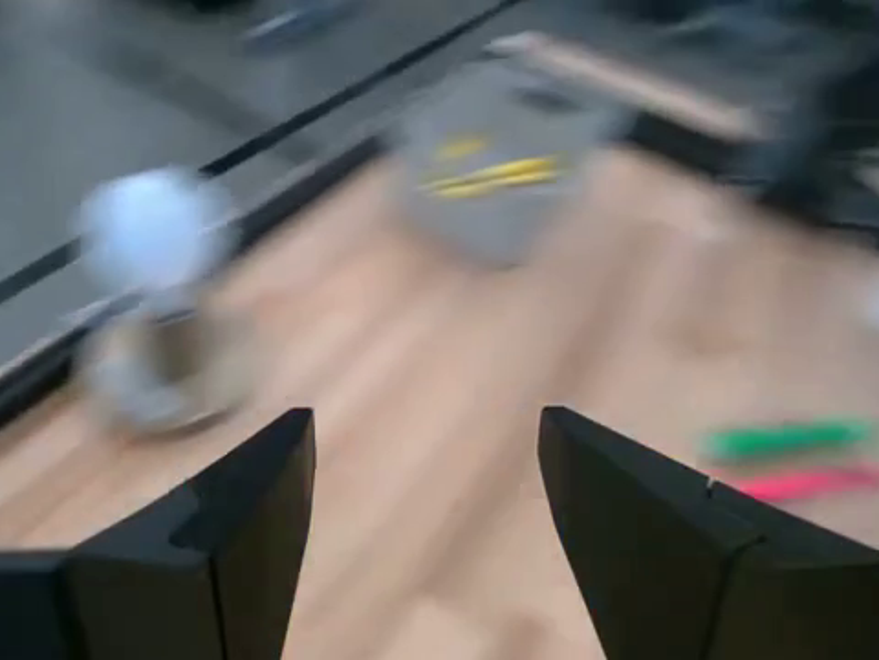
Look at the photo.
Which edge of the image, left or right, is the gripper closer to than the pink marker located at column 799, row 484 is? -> left
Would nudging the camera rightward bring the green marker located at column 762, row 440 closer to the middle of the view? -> yes
